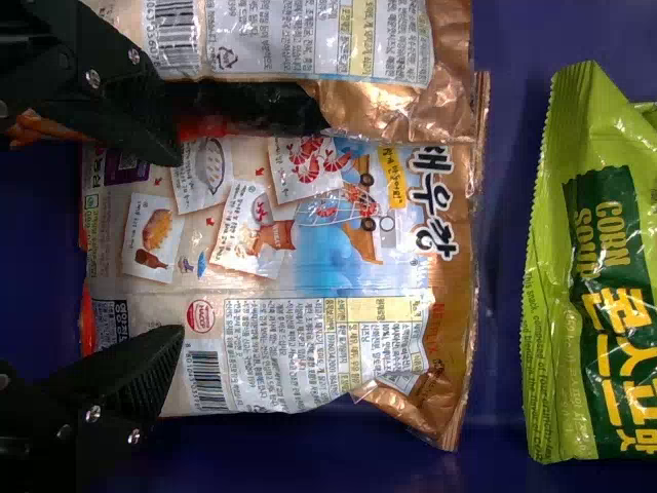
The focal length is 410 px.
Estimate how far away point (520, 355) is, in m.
0.19
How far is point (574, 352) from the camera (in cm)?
16.3
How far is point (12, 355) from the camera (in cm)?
19.7
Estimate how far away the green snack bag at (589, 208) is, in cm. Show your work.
Physical span ≈ 16.0 cm
Endpoints: (589, 62), (589, 458)
Span in pixels = 458 - 62 = 396 px
Distance from the camera = focal length · physical span / span in pixels = 410 · 16.0 / 396 = 16.6 cm
